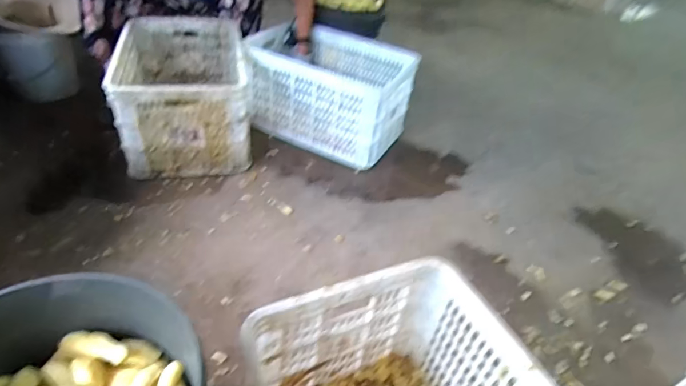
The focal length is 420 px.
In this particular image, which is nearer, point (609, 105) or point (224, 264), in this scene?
point (224, 264)

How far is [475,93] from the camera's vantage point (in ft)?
6.309

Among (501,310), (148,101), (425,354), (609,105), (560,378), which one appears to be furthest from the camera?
(609,105)

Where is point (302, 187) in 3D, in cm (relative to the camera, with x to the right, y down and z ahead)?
(-12.1, -1.8, 126.7)

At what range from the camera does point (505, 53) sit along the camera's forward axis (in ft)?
7.525

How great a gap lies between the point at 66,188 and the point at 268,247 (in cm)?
65.0

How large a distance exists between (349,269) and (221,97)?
1.893 ft

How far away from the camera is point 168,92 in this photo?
1.112 metres

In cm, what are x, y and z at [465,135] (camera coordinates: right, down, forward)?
(46.7, -22.2, 161.2)

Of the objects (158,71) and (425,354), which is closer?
(425,354)

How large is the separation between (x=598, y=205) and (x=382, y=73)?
85.8cm

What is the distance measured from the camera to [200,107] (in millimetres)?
1153

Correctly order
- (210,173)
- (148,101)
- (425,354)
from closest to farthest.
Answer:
(425,354) → (148,101) → (210,173)

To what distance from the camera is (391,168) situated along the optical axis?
4.861 ft

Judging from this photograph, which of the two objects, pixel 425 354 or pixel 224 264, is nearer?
pixel 425 354

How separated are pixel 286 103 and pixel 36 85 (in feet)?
2.774

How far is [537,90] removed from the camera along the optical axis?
6.128ft

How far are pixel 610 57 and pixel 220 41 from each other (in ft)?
5.307

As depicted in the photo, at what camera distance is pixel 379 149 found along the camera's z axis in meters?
1.402

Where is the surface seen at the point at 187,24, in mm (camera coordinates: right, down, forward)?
(-559, -604, 1512)

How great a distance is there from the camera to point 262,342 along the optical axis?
61.4 centimetres

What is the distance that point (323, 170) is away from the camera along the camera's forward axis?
1364 millimetres

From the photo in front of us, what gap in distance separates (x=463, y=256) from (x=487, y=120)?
29.84 inches
